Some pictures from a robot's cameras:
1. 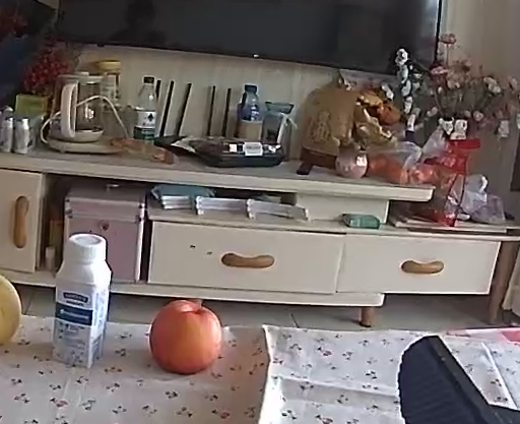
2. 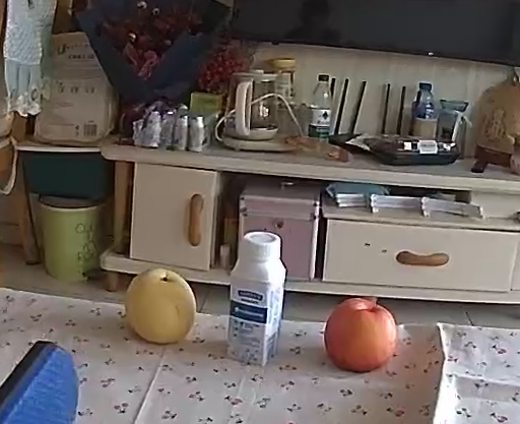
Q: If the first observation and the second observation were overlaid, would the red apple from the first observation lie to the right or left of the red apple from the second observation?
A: left
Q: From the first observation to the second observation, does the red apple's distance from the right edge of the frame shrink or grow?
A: shrink
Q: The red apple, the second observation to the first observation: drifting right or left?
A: left
